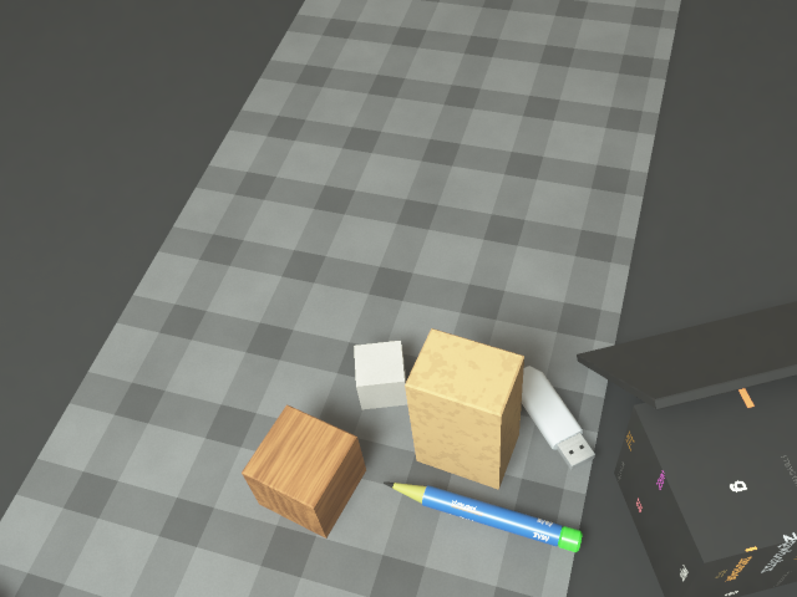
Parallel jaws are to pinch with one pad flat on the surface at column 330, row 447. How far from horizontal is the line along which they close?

90°

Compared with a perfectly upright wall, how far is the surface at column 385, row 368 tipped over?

90°

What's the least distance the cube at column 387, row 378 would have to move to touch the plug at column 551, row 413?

1.9 in

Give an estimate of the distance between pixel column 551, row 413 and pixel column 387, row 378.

2.9 in

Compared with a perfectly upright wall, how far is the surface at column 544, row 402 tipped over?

90°

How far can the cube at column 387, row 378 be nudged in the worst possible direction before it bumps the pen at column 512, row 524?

1.5 in

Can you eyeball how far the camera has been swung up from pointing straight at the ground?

36°

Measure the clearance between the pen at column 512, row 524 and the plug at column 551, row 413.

1.1 in

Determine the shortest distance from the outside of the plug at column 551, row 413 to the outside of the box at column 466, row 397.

0.3 in

